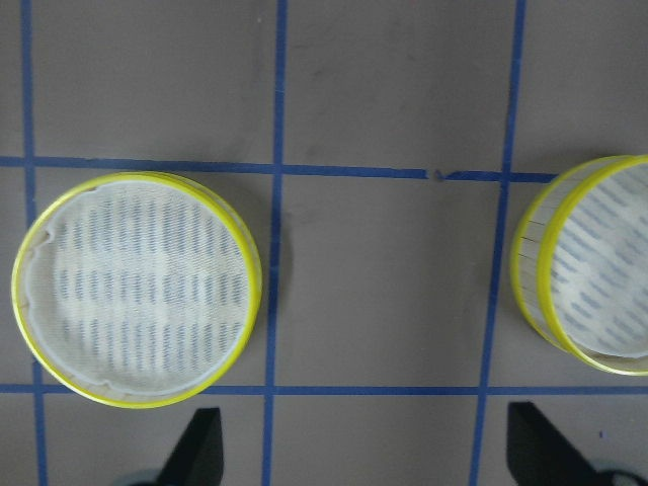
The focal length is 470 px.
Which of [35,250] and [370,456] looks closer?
[35,250]

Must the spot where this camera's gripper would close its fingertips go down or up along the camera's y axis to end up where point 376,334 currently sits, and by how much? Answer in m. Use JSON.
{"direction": "down", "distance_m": 0.043}

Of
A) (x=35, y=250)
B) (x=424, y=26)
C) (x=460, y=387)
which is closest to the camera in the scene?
(x=35, y=250)

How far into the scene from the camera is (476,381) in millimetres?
528

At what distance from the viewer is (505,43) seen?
0.47 metres

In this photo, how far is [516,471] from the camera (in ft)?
0.45

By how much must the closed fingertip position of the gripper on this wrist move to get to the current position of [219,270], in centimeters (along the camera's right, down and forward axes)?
(-11.9, -3.0, 29.8)

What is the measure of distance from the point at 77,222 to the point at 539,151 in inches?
18.32

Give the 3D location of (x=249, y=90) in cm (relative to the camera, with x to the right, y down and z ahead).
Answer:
(-7.9, -14.6, 45.8)

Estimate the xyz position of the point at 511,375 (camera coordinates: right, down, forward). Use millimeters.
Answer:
(206, 154, 531)

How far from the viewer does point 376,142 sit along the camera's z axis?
0.48 metres

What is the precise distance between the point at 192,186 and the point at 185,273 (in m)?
0.09

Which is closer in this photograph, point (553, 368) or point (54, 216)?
point (54, 216)

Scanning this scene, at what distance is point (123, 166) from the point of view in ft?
1.51

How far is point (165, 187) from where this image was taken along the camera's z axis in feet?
1.45

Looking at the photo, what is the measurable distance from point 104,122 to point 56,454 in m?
0.36

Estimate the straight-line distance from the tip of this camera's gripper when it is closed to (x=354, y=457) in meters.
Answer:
0.42

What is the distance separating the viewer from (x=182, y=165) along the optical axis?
0.47 metres

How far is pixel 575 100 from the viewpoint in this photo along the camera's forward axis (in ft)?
1.59

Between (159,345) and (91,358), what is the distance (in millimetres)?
67

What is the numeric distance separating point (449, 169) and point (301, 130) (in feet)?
0.52

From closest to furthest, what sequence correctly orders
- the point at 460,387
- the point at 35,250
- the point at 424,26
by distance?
the point at 35,250, the point at 424,26, the point at 460,387

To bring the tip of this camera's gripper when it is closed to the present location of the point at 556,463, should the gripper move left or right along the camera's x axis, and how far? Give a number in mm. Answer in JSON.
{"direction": "right", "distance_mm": 45}

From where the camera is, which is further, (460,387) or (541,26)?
(460,387)

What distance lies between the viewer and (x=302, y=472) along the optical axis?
52.9 cm

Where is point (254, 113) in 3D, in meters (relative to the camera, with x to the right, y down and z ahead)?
(-0.075, -0.125, 0.462)

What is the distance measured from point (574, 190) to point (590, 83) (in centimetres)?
13.3
